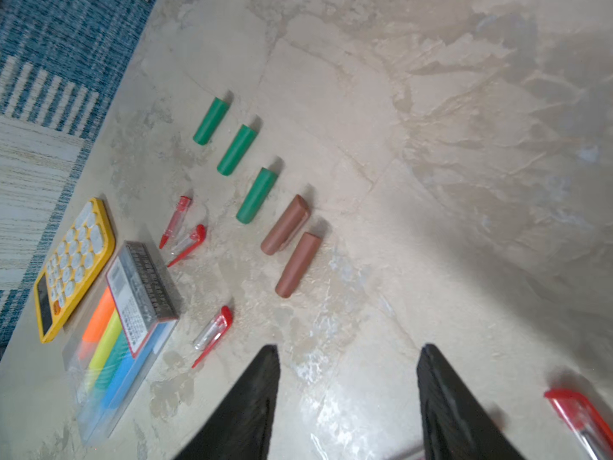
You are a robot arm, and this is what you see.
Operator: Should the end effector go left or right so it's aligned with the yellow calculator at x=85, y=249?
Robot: Left.
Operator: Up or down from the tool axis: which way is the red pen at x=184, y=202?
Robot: Down.
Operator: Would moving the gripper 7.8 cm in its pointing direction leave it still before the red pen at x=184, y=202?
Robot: Yep.
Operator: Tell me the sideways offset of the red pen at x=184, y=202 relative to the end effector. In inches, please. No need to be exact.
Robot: Left: 6 in.
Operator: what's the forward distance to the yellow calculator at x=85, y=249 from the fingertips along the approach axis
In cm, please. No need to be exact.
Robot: 20 cm.
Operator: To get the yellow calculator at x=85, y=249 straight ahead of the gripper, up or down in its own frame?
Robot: Down.
